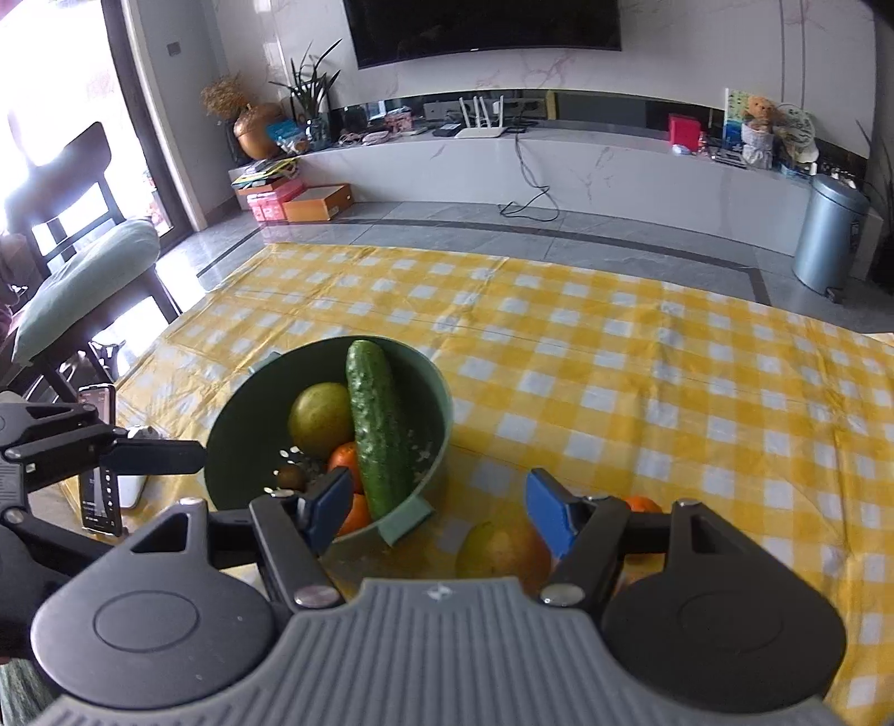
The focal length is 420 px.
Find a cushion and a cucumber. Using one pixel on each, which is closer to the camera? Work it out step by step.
Cushion: at (128, 248), depth ≈ 72.8 cm
Cucumber: at (383, 452), depth ≈ 28.8 cm
Comparison: 28.8 < 72.8
Closer to the camera: cucumber
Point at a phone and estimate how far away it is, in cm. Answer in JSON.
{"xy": [100, 510], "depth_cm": 31.2}
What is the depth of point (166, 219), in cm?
223.5
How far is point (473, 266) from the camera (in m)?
0.57
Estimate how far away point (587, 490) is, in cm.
30.6
